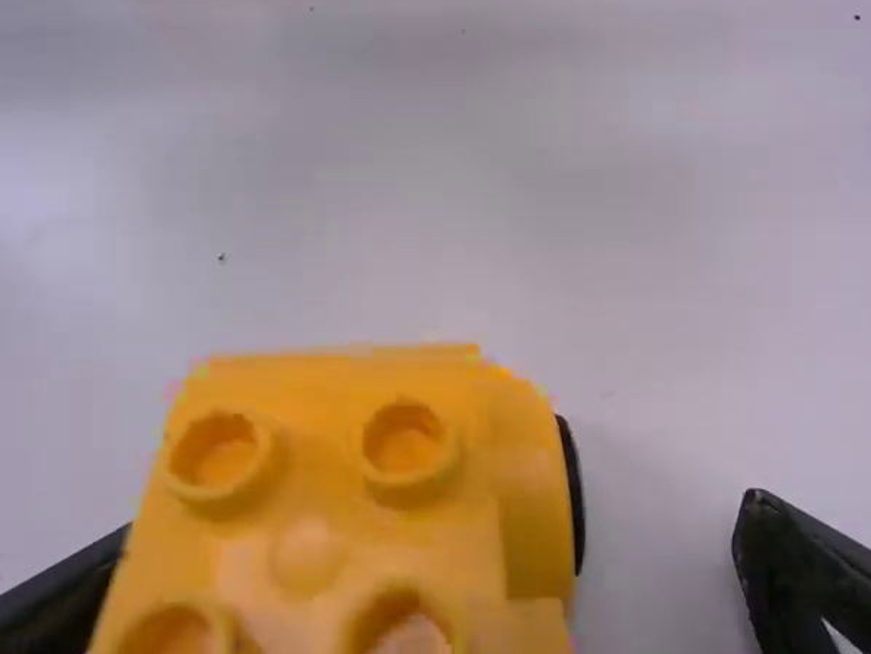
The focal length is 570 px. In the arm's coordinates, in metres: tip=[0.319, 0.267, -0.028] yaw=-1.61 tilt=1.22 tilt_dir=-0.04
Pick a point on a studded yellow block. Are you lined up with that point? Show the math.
Studded yellow block: pixel (289, 506)
Going straight down, the gripper lands at: (473, 557)
Offset right in the picture ≈ -0.022 m
Offset up in the picture ≈ -0.011 m, after correcting for the viewing angle (in raw pixels, the point is above the landing spot)
Picture right, in the arm's axes = (cos(yaw), sin(yaw)) = (cos(-1.61), sin(-1.61)) = (-0.039, -0.999)
Picture up, in the arm's axes = (-sin(yaw), cos(yaw)) = (0.999, -0.039)
Move = offset right × picture right + offset up × picture up = -0.022 × (-0.039, -0.999) + (-0.011) × (0.999, -0.039) = (-0.010, 0.022) m
New position = tip + move = (0.319, 0.267) + (-0.010, 0.022) = (0.309, 0.289) m
Length of the move = √((-0.010)² + 0.022²) = 0.024 m
Lined up (within 0.02 m)? 0.024 ≥ 0.02, so no
